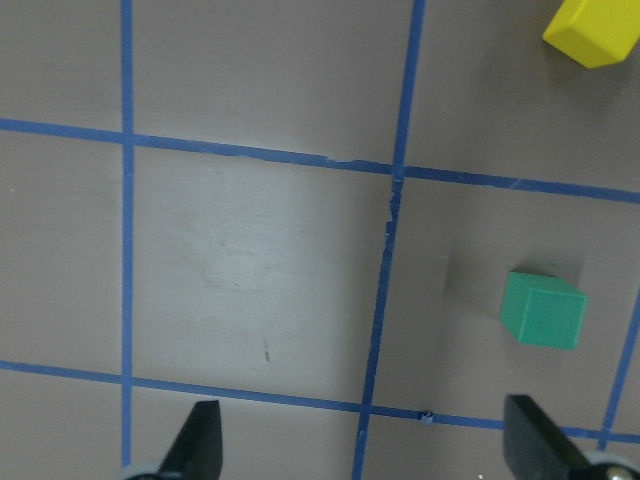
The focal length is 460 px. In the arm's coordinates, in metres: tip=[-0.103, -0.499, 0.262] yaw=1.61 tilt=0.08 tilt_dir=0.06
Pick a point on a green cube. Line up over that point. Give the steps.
Green cube: pixel (543, 309)
Going straight down, the gripper lands at: (337, 247)
Gap right in the picture ~ 0.168 m
Gap up in the picture ~ -0.045 m
Picture right, in the arm's axes = (cos(yaw), sin(yaw)) = (cos(1.61), sin(1.61)) = (-0.039, 0.999)
Picture up, in the arm's axes = (-sin(yaw), cos(yaw)) = (-0.999, -0.039)
Move = gap right * picture right + gap up * picture up = 0.168 * (-0.039, 0.999) + (-0.045) * (-0.999, -0.039) = (0.038, 0.170) m
New position = tip + move = (-0.103, -0.499) + (0.038, 0.170) = (-0.065, -0.329) m
Distance to move = sqrt(0.038**2 + 0.170**2) = 0.174 m
Already lined up (within 0.02 m)? 0.174 >= 0.02, so no
